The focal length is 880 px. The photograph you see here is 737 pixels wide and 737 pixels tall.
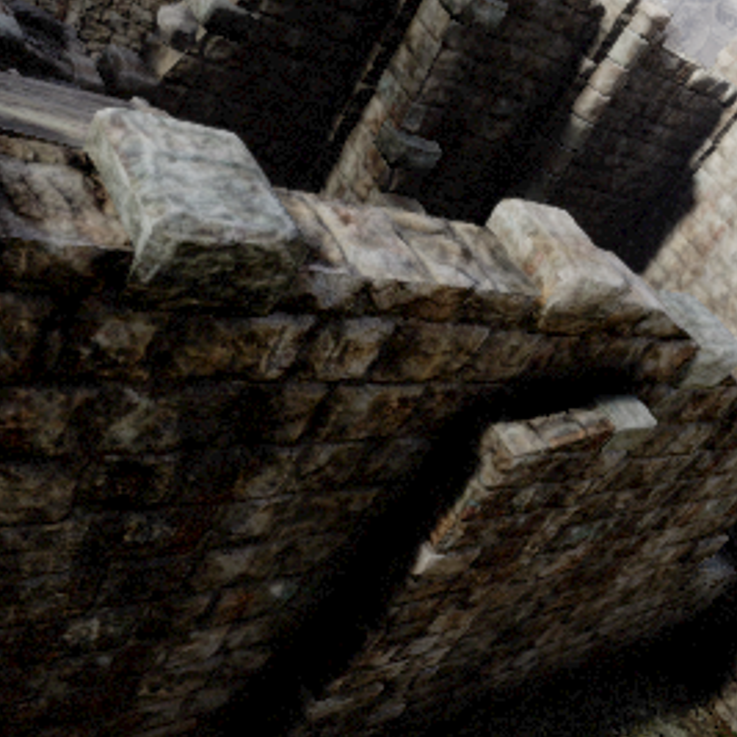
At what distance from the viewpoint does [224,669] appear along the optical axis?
22.5ft

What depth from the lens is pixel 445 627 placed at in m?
7.25

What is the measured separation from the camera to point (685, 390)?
22.7 ft

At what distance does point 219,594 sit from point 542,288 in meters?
2.89

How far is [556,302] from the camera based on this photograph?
4.99 m

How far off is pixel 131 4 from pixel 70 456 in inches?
819

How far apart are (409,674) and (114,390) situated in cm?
467

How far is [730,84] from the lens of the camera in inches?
752

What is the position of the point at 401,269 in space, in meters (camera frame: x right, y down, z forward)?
(0.21, -0.47, 4.47)

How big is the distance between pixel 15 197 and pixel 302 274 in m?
1.11

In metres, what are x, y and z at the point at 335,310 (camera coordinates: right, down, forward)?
(-0.11, -0.26, 4.36)

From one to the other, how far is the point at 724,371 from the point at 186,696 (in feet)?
16.1

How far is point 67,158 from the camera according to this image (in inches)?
153

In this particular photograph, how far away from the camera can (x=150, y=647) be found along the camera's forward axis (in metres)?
6.05

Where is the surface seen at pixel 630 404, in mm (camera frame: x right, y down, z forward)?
(1904, 266, 6085)

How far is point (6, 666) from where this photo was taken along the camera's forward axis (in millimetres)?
5472

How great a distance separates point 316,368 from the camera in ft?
15.2
